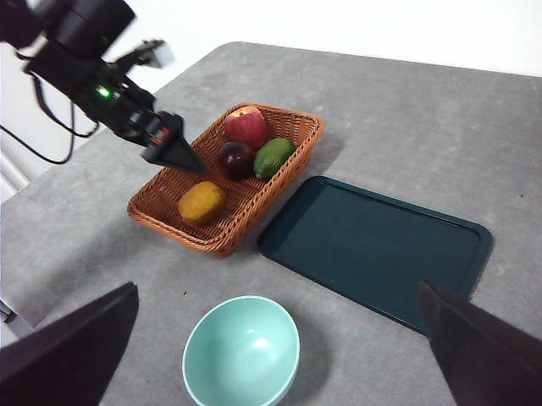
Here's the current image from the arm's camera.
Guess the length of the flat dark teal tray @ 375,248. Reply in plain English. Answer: I'd guess 27.0 centimeters.
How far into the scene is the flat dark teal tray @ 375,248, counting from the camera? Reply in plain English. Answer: Roughly 48.8 centimeters.
